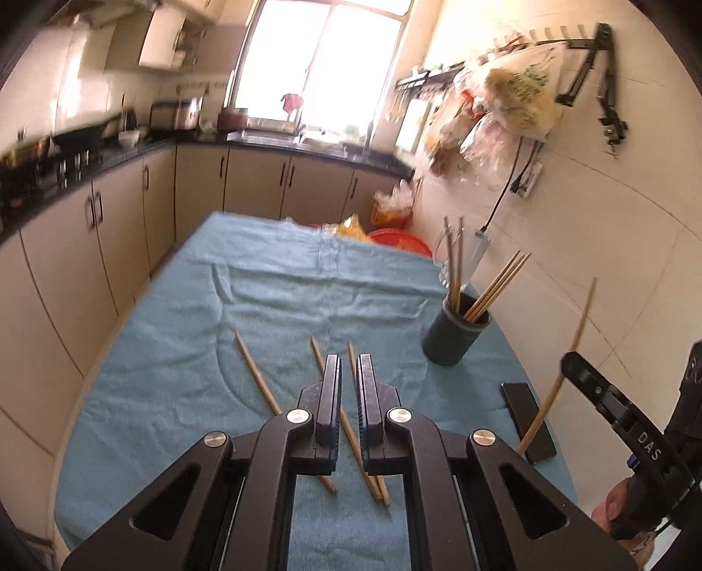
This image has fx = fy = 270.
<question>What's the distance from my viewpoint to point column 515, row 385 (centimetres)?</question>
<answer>The depth is 40.1 cm.</answer>
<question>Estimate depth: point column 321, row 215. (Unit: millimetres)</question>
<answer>Roughly 1584 mm from the viewpoint.</answer>
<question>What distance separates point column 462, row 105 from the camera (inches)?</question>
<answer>About 32.3 in.</answer>
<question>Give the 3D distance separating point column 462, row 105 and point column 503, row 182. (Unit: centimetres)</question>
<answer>About 42.9 cm apart.</answer>
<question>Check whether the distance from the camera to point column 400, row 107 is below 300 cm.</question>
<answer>Yep</answer>
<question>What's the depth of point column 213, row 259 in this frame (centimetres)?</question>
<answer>Somewhere near 46.2 cm.</answer>
